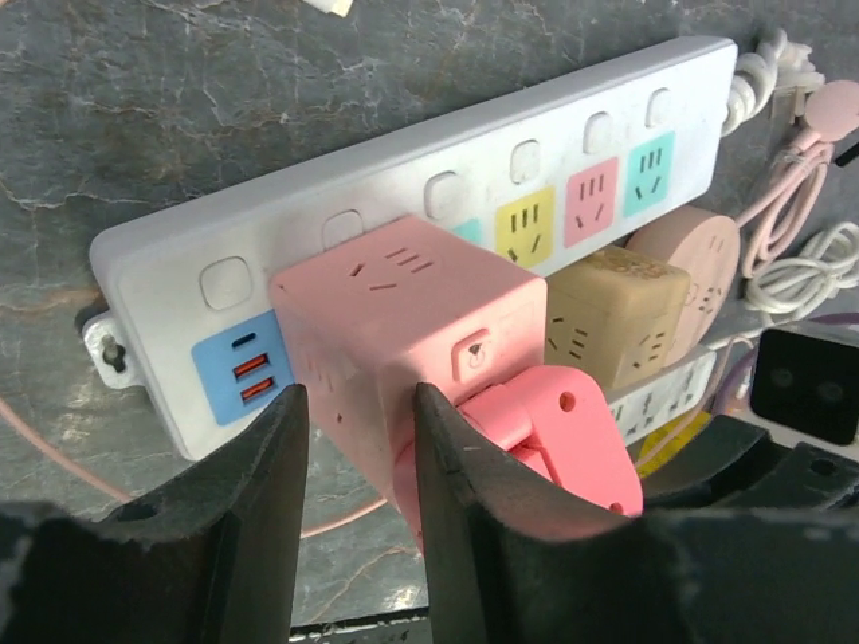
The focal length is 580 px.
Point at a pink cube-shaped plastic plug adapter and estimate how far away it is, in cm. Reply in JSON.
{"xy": [410, 309], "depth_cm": 15.7}
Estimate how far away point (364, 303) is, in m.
0.16
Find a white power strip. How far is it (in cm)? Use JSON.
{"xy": [548, 168], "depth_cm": 23.2}
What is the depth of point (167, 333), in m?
0.17
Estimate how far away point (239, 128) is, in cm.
18.7
